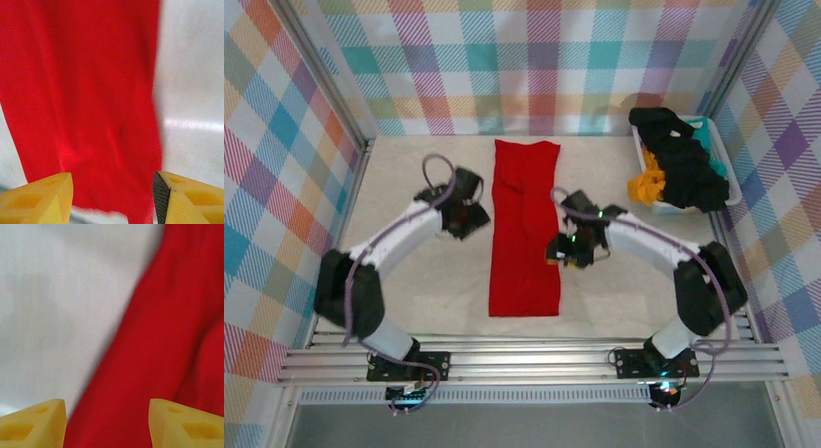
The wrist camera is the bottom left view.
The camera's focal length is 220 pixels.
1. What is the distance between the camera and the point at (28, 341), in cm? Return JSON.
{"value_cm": 18.2}
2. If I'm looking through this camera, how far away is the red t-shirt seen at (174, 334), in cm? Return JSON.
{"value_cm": 22.2}
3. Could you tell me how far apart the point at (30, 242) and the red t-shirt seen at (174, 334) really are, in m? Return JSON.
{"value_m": 0.158}
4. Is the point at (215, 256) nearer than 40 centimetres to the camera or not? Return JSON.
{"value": true}
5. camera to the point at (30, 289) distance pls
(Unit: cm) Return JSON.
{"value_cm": 17.4}
